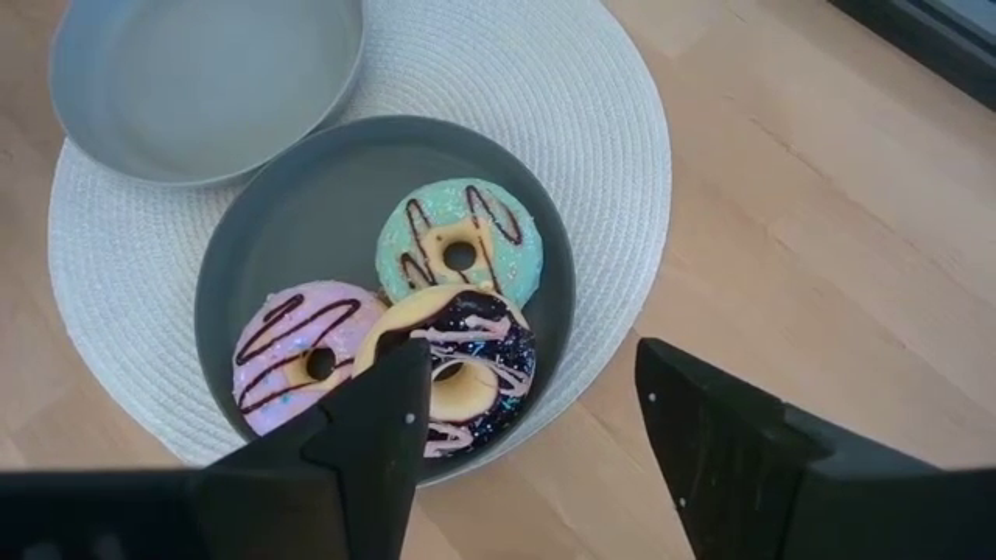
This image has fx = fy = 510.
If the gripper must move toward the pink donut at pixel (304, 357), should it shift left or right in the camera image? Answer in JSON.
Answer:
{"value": "left"}
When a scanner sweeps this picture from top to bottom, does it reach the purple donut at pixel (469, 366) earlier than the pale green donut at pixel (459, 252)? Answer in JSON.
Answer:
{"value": "no"}
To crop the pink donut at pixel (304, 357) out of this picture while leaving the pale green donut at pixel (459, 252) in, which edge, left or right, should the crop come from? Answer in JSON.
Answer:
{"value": "left"}
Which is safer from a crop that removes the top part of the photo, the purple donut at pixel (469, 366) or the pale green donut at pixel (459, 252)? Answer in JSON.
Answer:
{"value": "the purple donut"}
